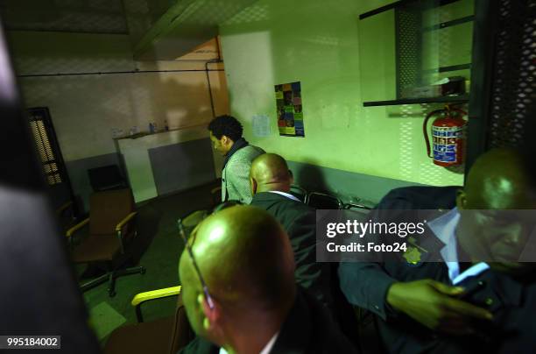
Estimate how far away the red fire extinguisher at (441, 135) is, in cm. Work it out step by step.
Endpoints: (446, 105), (446, 167)
True span ≈ 33.5 cm
Span in the image = 167 - 105 = 62 px
Focal length ≈ 270 px
Depth = focal length × true span / span in the image = 270 × 33.5 / 62 = 145.9 cm
